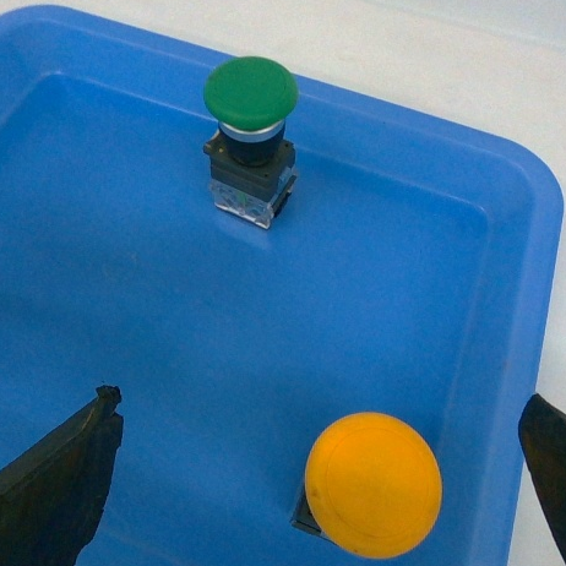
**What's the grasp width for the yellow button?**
4.1 cm.

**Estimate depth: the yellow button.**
14.0 cm.

